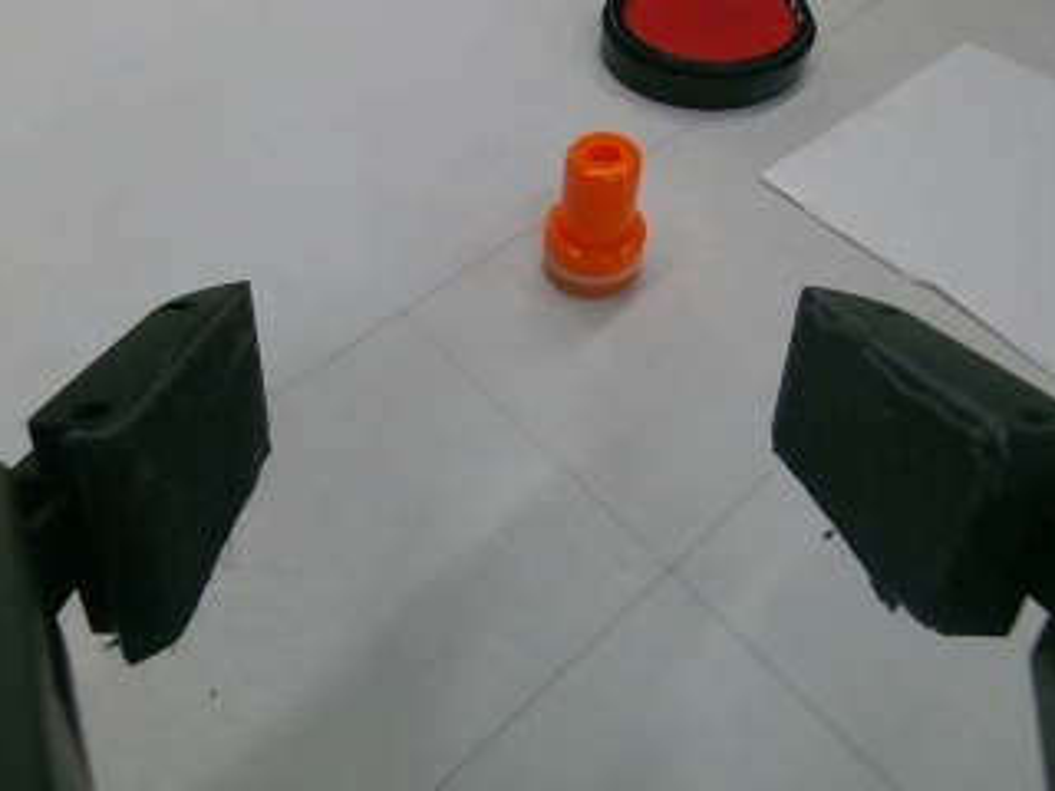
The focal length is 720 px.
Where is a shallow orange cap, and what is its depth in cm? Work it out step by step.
Pixel: (595, 225)
Edges: (595, 133), (595, 294)
Size in the image = 294 - 133 = 161 px
Real size: about 3.9 cm
Depth = focal length * real size / size in the image = 720 * 3.9 / 161 = 17.4 cm
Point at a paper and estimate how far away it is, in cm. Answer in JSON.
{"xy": [990, 179], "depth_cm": 20.5}
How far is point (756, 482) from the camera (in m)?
0.155
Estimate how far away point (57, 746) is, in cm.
4.7
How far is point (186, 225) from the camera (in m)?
0.206
